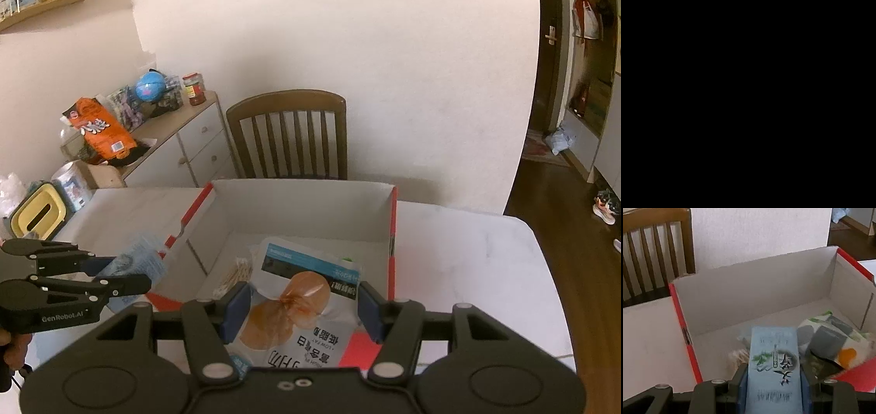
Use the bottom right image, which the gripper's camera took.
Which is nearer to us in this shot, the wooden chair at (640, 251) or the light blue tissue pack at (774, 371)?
the light blue tissue pack

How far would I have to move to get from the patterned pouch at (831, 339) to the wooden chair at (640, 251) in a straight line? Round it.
0.90 m

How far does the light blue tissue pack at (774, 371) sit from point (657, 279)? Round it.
1.03 m

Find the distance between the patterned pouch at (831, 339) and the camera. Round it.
0.34 m

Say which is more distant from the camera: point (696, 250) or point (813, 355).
point (696, 250)

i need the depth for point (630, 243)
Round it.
0.93 m

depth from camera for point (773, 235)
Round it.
1.22 m

